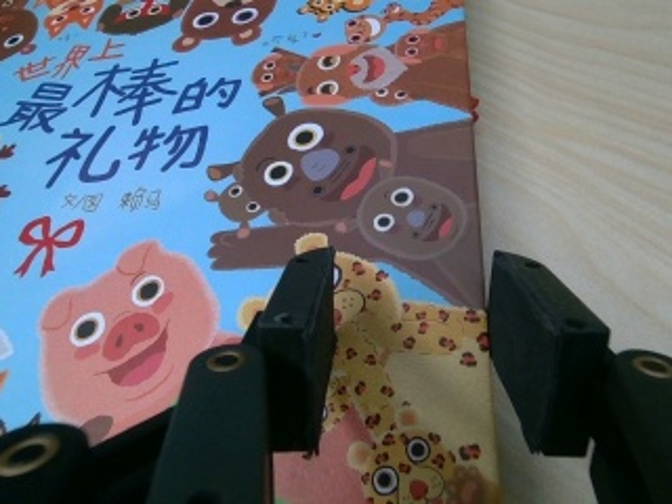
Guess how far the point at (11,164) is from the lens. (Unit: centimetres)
Roughly 19.3 cm from the viewpoint.
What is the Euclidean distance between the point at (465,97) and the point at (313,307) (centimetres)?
I get 11.5 cm.
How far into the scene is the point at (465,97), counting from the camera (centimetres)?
About 15.9 cm.
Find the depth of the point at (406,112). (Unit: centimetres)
That's 16.3 cm.
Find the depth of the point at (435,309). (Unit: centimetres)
The camera is 10.7 cm from the point at (435,309).
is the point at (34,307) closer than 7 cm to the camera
nope
